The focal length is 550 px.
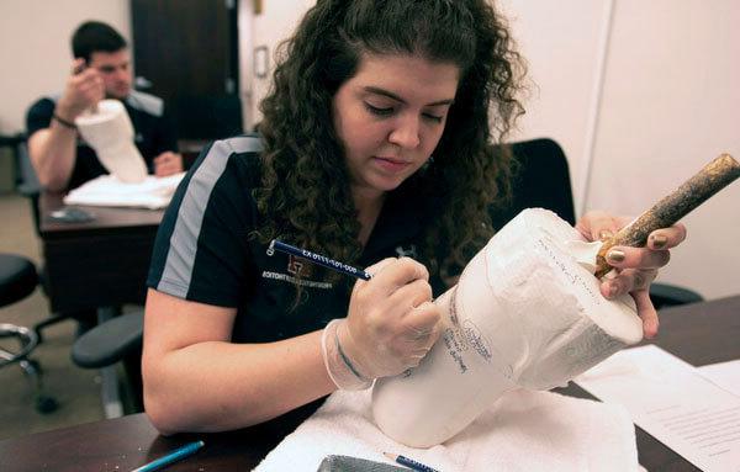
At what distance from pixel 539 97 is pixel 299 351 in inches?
71.1

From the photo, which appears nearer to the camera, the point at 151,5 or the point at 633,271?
the point at 633,271

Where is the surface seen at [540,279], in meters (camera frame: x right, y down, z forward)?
(0.17, 0.04, 0.56)

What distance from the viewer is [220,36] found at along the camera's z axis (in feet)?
16.5

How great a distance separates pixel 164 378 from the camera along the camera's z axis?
764 mm

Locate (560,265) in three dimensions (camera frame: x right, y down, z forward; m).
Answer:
(0.20, 0.03, 0.56)

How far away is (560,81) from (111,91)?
1844 mm

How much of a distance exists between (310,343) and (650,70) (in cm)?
160

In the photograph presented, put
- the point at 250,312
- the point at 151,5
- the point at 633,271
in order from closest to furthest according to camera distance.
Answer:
1. the point at 633,271
2. the point at 250,312
3. the point at 151,5

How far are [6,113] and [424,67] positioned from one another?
18.0ft

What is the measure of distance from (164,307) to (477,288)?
48 centimetres

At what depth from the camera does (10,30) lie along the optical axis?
4879 millimetres

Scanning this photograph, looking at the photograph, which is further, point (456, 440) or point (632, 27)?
point (632, 27)

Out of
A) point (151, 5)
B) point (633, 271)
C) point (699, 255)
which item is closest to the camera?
point (633, 271)

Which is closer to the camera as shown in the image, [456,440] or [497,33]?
[456,440]

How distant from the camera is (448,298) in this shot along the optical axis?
2.19 ft

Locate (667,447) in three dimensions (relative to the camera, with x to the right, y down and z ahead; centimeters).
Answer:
(42, 30, 78)

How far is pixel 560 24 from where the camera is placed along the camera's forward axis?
6.81 feet

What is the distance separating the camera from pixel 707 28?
1613 millimetres

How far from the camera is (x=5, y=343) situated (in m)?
2.51

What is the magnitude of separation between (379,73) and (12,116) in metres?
5.44

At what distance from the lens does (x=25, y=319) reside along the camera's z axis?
273 cm

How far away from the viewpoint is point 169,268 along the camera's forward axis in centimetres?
83
